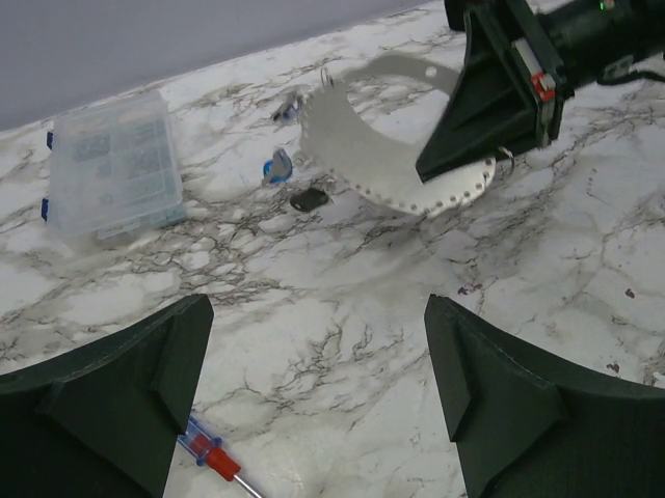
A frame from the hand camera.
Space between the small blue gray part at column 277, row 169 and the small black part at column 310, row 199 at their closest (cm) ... 3 centimetres
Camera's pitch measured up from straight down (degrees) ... 35 deg
